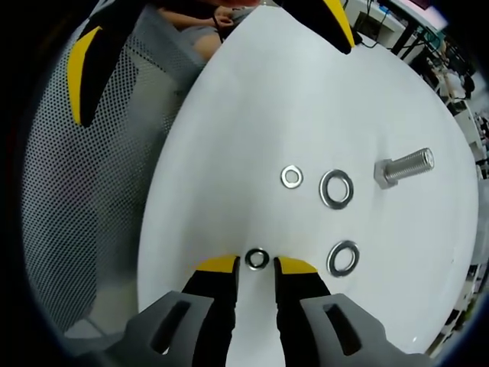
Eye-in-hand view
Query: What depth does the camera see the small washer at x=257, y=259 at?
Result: That's 0.123 meters.
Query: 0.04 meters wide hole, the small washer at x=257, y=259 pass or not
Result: Yes
